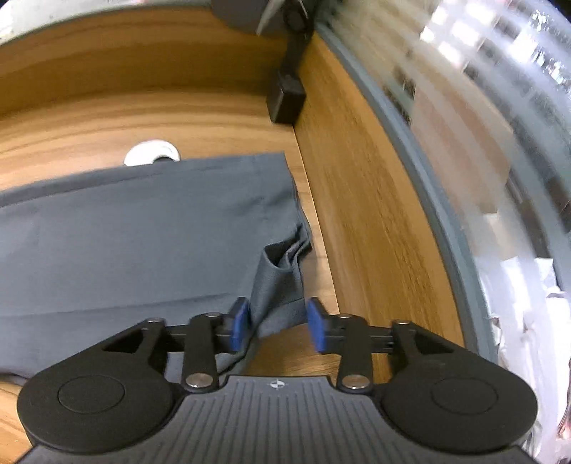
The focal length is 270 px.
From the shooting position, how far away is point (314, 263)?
25.6 cm

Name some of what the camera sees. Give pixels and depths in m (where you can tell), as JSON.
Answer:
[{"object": "trousers", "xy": [143, 232], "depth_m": 0.203}, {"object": "white disc", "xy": [152, 154], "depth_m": 0.233}, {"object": "raised wooden side wall", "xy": [357, 214]}]

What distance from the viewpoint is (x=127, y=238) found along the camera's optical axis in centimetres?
19.6

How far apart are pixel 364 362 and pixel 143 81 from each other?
39.7 cm

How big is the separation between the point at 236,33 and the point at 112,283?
328 mm

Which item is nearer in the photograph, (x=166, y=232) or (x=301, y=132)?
(x=166, y=232)

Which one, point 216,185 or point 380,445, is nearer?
point 380,445

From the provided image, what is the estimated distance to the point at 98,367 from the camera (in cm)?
5.2

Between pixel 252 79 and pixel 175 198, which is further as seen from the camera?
pixel 252 79

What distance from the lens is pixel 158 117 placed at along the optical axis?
257 mm

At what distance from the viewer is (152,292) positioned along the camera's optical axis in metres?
0.189

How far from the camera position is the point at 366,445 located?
3.8cm

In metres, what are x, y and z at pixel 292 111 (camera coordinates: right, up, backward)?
(0.005, 0.171, -0.304)

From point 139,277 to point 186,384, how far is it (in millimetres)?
165

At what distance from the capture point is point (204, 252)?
0.707 ft

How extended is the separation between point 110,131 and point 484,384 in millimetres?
345

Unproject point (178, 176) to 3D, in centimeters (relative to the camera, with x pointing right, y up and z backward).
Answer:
(-10.6, 6.7, -23.2)

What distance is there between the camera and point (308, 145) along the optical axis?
296 millimetres
